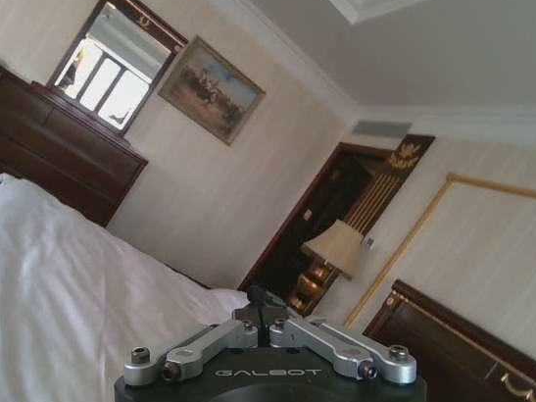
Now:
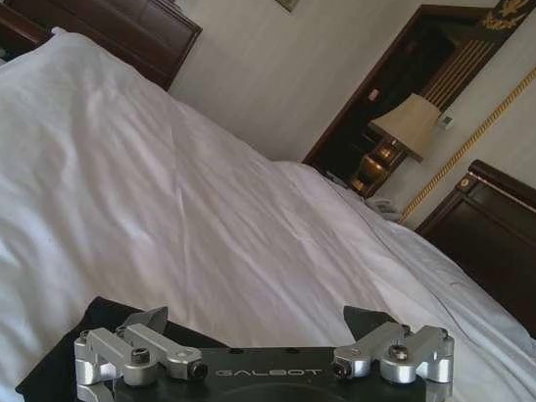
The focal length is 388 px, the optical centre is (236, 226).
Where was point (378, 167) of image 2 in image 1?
[314, 285]
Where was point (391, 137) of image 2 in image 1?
[322, 259]
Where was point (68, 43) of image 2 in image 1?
[12, 195]
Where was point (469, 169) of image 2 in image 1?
[393, 287]
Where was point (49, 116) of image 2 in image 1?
out of view
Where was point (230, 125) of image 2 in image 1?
[175, 243]
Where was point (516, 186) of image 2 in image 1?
[433, 305]
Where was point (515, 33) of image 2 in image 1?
[414, 172]
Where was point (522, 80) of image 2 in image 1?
[424, 211]
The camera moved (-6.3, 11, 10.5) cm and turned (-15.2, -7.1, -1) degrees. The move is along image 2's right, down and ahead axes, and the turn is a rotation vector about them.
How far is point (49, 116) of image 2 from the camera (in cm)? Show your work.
Same point in image 1: out of view, so can't triangulate
Depth by eye ≈ 69.9 cm
